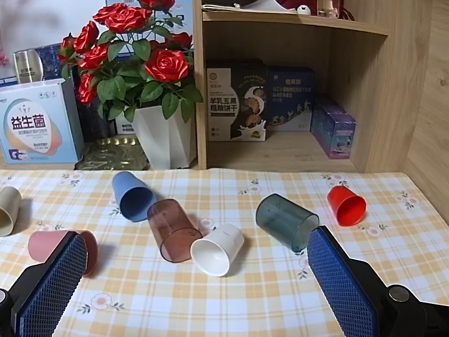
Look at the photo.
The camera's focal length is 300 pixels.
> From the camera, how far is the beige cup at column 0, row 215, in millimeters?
503 millimeters
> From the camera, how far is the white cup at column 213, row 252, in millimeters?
427 millimeters
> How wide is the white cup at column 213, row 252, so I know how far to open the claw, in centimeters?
8.2 centimeters
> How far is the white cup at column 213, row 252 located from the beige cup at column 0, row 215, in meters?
0.430 meters
